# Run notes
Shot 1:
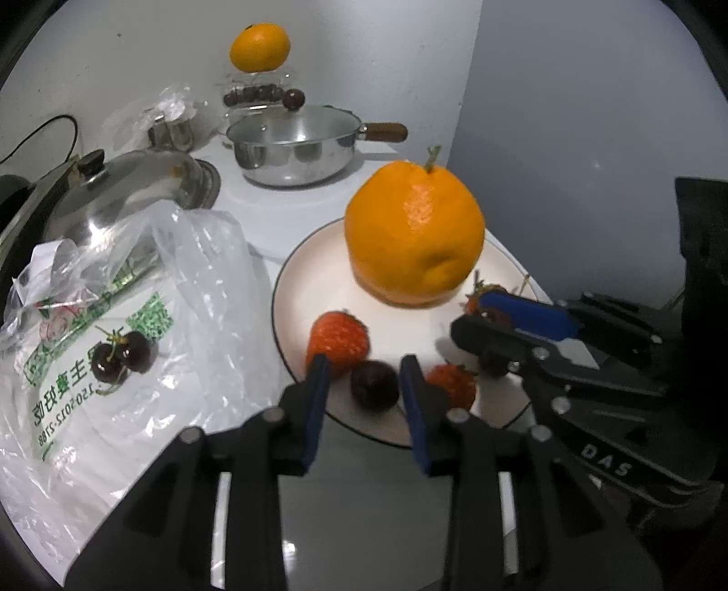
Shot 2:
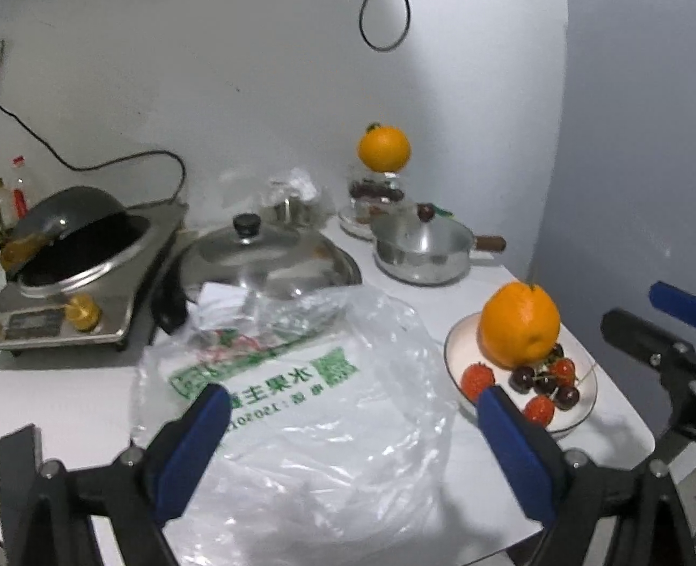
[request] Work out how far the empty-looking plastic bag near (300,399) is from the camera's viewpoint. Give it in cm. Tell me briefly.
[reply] Close to 31 cm.
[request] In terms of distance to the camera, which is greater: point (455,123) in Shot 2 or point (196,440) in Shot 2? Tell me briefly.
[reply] I'd go with point (455,123) in Shot 2.
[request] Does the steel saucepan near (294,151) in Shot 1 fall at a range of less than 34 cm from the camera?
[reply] yes
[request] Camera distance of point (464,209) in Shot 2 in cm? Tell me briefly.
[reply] Roughly 80 cm.
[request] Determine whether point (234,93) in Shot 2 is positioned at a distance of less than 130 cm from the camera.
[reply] yes
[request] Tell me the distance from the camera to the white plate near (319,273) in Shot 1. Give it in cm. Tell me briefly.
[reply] Somewhere near 20 cm.
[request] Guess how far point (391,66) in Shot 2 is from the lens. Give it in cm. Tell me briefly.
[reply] 60 cm.
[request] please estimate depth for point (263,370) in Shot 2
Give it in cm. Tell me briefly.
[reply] Close to 34 cm.
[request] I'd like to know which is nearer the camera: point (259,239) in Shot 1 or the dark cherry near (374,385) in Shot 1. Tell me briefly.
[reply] That's the dark cherry near (374,385) in Shot 1.
